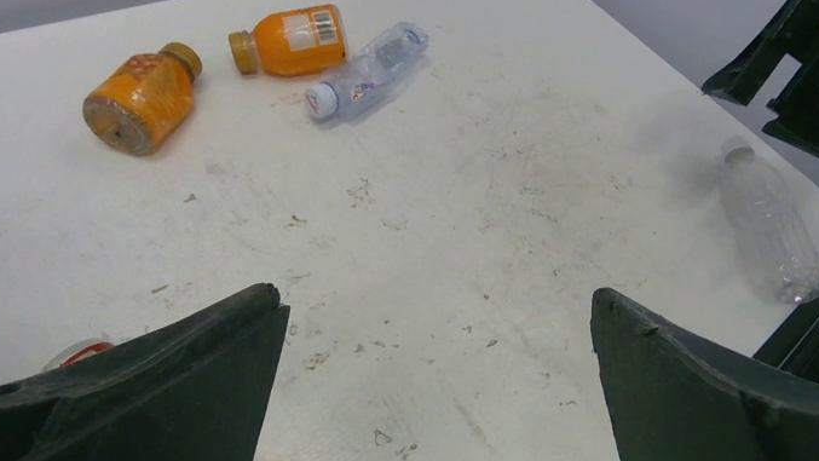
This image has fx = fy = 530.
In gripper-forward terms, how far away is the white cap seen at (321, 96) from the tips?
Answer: 351 mm
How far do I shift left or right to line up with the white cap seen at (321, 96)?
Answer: 128 mm to the left
